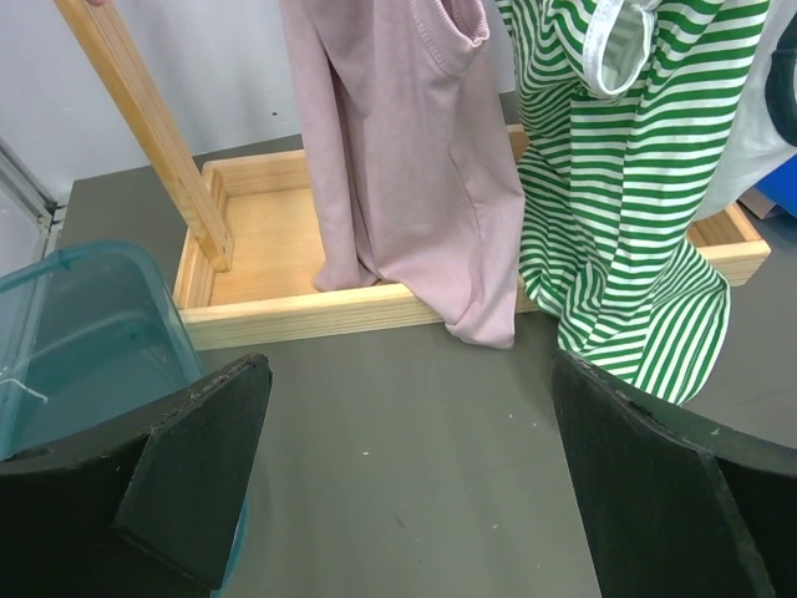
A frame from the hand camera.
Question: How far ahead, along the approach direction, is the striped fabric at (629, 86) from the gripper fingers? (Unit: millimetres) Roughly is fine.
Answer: ~180 millimeters

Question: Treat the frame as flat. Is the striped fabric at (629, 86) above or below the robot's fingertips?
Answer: Above

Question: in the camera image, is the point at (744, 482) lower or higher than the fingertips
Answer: Lower

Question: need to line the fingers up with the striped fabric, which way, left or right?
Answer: Right

